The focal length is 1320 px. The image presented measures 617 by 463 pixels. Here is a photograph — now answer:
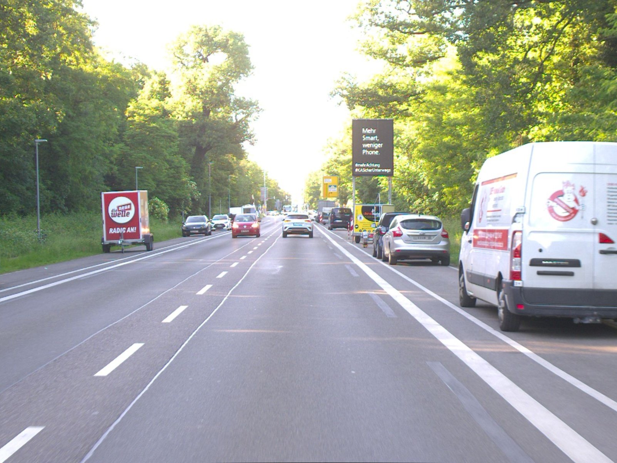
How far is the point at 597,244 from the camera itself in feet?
53.0

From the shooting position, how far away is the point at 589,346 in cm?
1574

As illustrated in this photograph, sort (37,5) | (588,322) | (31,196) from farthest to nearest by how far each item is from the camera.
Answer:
1. (31,196)
2. (37,5)
3. (588,322)

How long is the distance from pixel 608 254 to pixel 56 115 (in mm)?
62345

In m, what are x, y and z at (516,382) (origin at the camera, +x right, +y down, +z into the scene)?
(1.91, 1.37, 12.07)

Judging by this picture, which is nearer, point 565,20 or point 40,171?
point 565,20

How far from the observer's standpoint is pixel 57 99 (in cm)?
7784

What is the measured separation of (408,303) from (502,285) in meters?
4.32

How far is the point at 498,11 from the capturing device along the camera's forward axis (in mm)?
48348

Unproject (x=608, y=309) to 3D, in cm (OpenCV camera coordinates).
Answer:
(367, 95, 1614)

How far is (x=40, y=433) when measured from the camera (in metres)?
9.15

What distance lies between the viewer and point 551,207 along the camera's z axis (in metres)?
16.2

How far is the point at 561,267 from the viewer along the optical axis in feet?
53.1

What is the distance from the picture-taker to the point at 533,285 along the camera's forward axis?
16218mm

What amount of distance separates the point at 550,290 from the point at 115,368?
19.4 feet

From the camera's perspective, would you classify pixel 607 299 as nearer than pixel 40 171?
Yes

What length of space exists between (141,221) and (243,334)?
39332 mm

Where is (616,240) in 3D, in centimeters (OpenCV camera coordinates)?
(378, 10, 1618)

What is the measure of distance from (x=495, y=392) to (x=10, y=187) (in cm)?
6724

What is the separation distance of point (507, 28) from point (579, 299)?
33.0m

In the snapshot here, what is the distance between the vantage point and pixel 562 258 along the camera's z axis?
53.1 feet

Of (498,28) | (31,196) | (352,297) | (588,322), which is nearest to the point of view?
(588,322)

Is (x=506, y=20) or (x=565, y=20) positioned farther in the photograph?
(x=565, y=20)
